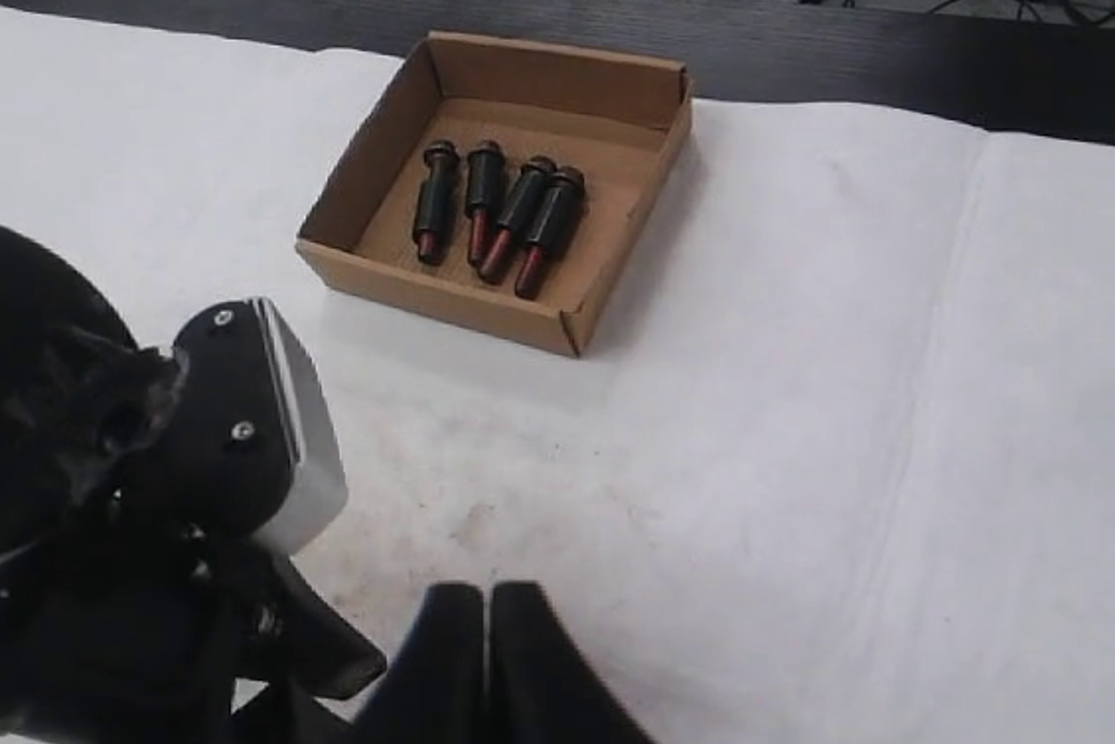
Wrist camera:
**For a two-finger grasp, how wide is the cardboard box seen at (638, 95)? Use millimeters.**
Around 164 millimeters across.

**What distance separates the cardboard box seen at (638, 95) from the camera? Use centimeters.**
Maybe 50.0 centimeters.

